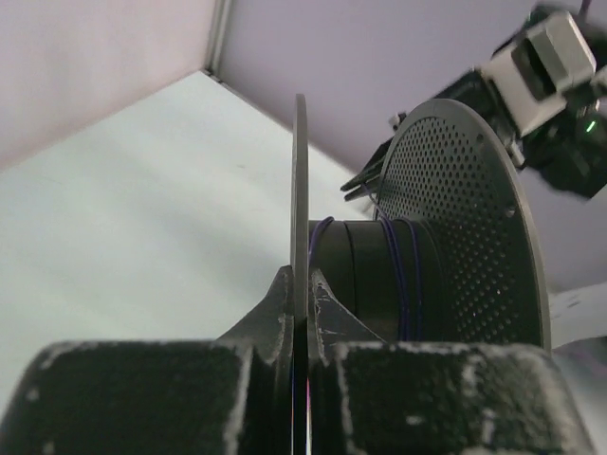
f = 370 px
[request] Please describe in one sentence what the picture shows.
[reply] A dark gripper is seen close up with a thin upright strip between its fingers, beside a dark cylinder with a perforated disc and purple strands around it, with a pale surface and a blurred dark mechanical device in the background.
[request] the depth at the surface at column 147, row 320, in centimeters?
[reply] 48.6 cm
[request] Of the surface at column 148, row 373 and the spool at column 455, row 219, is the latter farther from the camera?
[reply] yes
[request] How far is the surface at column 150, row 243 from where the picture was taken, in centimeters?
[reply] 55.3 cm
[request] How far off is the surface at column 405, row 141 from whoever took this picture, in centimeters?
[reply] 21.8 cm
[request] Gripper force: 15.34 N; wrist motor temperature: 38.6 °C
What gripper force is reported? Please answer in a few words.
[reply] 15.34 N
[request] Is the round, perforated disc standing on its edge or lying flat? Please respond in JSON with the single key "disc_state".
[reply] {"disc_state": "standing on its edge"}
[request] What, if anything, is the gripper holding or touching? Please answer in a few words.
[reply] A thin, dark, upright strip.
